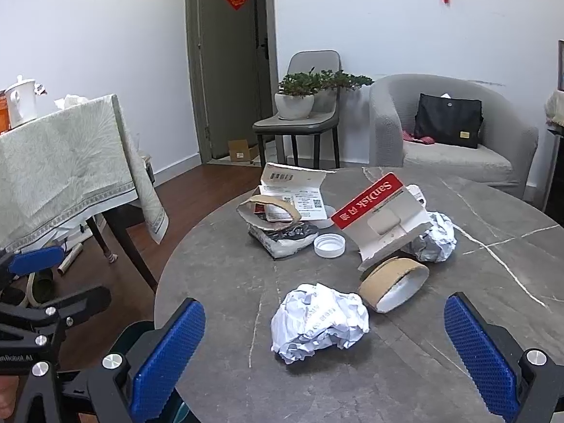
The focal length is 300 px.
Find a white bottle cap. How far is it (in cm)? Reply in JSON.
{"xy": [329, 246], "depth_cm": 29.8}
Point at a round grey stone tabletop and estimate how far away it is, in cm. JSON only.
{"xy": [493, 272], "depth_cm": 24.6}
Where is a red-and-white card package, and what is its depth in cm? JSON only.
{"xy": [380, 217], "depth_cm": 27.2}
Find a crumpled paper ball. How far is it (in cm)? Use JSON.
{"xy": [319, 322], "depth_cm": 16.8}
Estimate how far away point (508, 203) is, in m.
0.371
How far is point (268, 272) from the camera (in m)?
0.271
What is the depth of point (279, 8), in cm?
162.3
